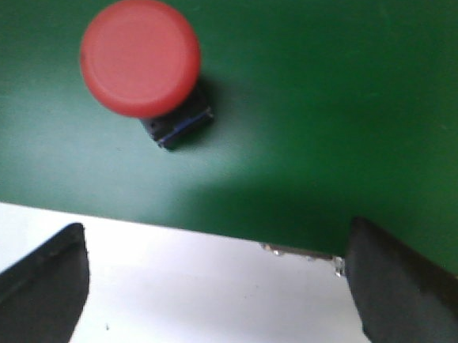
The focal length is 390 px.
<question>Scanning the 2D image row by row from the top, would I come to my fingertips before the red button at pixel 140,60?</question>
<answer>No</answer>
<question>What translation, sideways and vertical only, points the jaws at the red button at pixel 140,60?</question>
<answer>Left: 1.0 in; up: 2.1 in</answer>
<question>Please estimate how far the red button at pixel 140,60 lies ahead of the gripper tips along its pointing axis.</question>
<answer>0.8 in</answer>
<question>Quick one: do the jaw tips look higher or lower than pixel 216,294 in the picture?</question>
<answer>Higher</answer>
